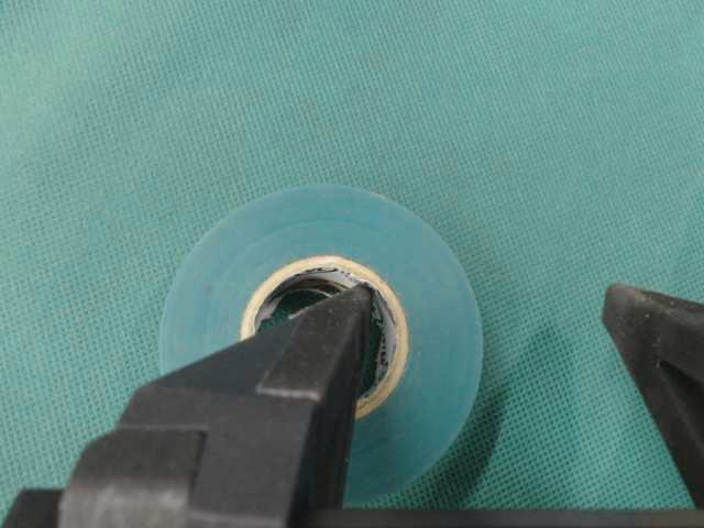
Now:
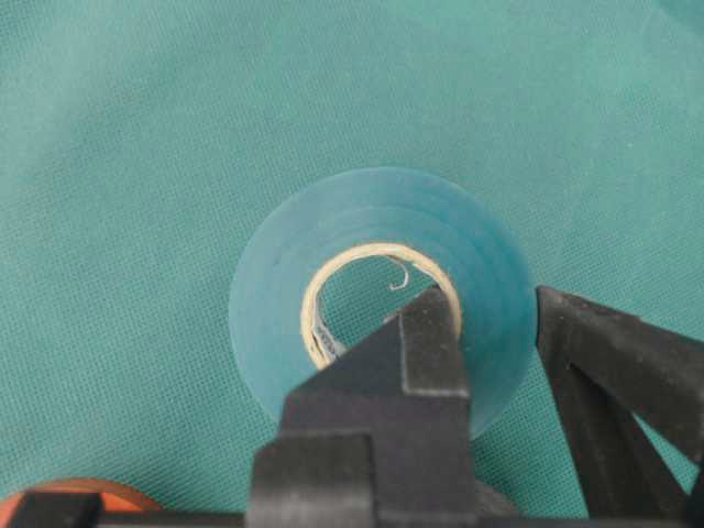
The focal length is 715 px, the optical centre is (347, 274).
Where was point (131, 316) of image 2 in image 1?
[142, 349]
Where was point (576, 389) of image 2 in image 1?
on the gripper
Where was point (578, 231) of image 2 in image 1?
[701, 260]
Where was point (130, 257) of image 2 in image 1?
[145, 276]
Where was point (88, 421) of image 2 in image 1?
hidden
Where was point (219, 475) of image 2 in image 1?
out of view
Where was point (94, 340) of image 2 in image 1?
[94, 377]
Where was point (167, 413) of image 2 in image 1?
hidden
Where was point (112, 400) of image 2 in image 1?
hidden
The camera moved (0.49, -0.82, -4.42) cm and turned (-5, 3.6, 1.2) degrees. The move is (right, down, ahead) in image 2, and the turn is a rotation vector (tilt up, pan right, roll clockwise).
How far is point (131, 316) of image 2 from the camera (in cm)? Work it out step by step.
Same point in image 1: (142, 349)
Lens distortion: small
Without the rotation = (142, 349) rotated by (5, -3.6, -1.2) degrees = (95, 292)
Shift in x = 95 − 131 = -36 px
Pixels from centre = 95 − 347 = -252 px
Depth = (focal length × move right − pixels from centre × move ahead) / shift = (715 × 0.49 − (-252) × (-4.42)) / (-36) = (350.35 − 1113.84) / (-36) = -763.49 / (-36) = 21.2 cm
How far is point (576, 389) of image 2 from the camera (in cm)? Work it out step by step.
Same point in image 1: it moves with the camera, so can't triangulate
Depth ≈ 13.9 cm
